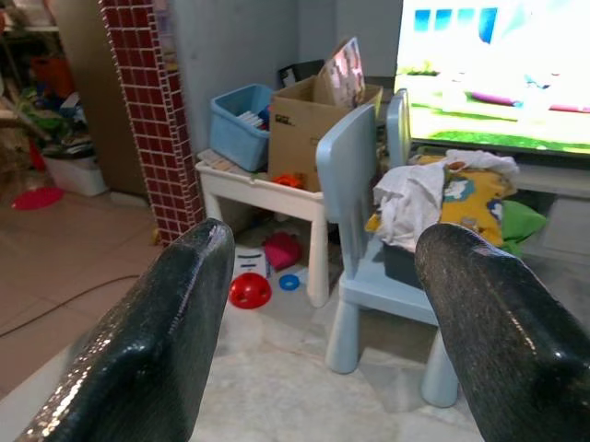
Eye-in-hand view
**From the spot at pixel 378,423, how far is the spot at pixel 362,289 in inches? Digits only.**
12.5

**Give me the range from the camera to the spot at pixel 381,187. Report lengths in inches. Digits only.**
33.0

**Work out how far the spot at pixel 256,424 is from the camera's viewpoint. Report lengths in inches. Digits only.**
35.1

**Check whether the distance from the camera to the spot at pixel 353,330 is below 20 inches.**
No

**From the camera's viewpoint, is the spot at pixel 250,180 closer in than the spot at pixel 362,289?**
No

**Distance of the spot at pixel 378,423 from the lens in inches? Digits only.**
34.6

